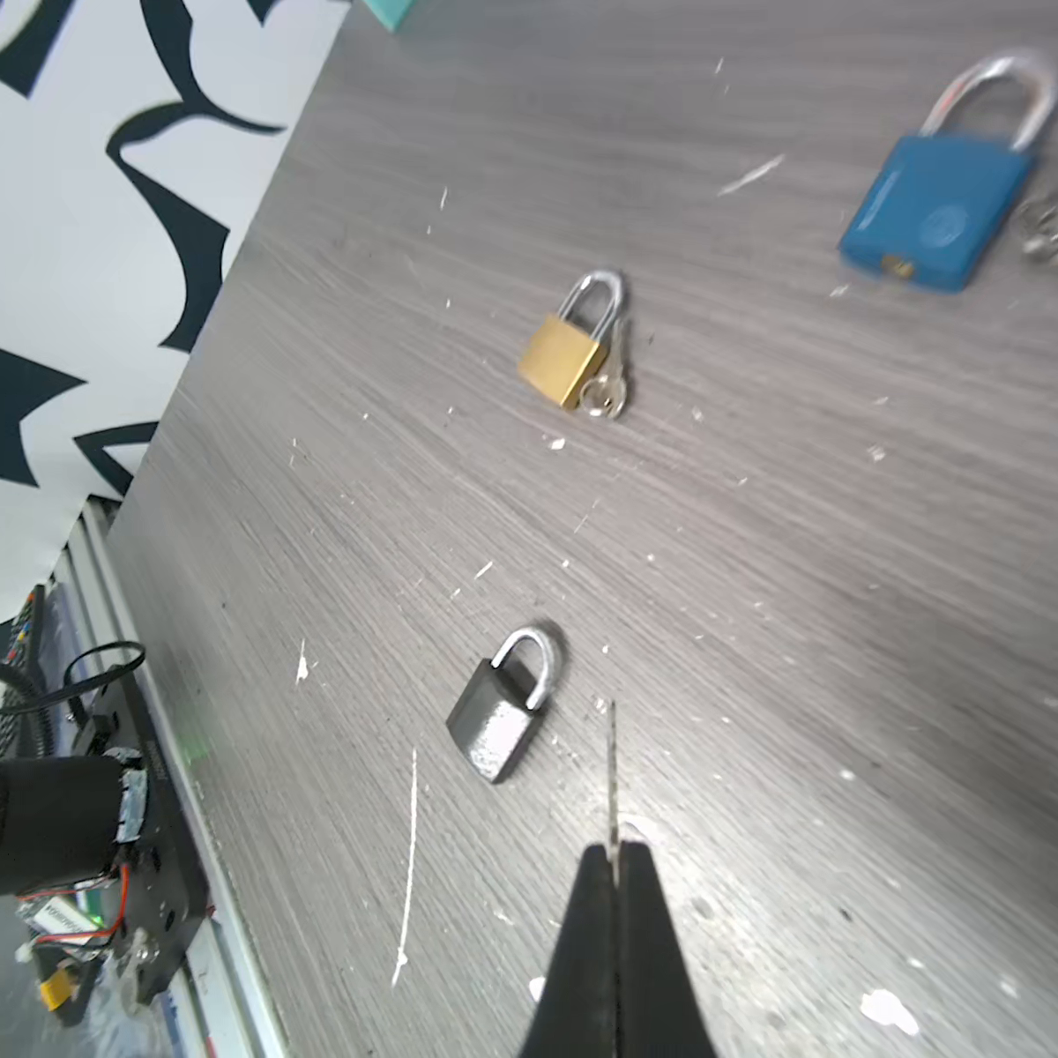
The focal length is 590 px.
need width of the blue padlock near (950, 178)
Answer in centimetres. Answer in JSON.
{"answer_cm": 3.5}
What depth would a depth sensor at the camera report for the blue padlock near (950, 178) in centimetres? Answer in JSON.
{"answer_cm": 16.3}
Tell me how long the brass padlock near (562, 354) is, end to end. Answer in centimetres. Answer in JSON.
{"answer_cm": 5.5}
